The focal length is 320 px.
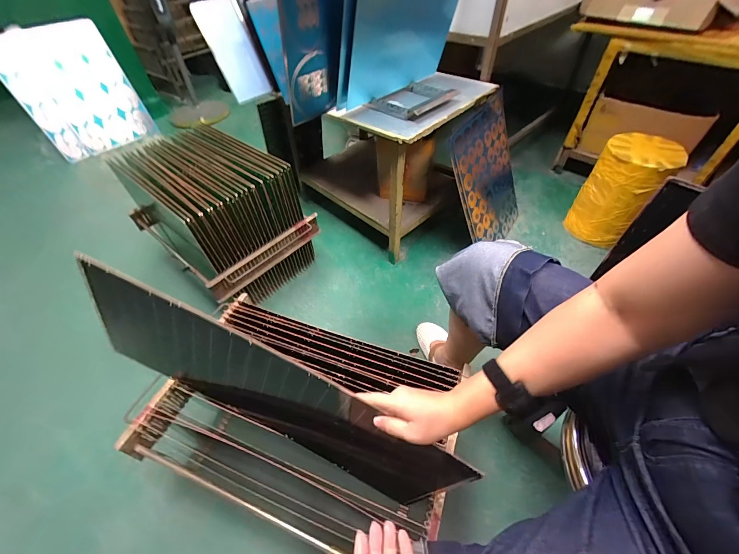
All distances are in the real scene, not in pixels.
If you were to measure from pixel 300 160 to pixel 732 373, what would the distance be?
126.8 centimetres

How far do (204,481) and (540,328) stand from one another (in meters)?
0.64

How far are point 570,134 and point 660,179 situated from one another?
0.56m

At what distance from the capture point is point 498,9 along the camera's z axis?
1038mm

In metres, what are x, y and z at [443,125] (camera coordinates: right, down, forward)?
(0.200, -0.410, 0.859)

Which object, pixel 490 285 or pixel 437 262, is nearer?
pixel 490 285

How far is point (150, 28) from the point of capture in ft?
5.72

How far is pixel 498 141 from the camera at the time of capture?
43.95 inches

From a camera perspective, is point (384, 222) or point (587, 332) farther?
point (384, 222)

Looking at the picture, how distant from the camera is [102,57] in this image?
1591mm

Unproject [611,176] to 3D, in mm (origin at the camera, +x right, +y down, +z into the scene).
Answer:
(801, -334, 1053)

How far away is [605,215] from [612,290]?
105.8 centimetres

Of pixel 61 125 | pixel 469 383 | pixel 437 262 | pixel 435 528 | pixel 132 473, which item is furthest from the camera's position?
pixel 61 125

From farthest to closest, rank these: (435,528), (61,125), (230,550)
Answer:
(61,125), (230,550), (435,528)

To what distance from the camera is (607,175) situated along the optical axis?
3.487 ft

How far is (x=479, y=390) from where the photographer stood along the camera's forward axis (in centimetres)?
37.7

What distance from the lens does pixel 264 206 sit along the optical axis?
884 mm

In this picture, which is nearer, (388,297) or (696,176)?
(388,297)

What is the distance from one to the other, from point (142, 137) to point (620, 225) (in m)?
2.34

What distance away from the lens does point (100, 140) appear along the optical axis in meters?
1.71

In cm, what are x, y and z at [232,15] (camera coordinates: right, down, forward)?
(-35.3, -67.6, 82.0)

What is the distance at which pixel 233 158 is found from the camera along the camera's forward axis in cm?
90.9

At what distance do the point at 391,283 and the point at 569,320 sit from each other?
77.1 centimetres
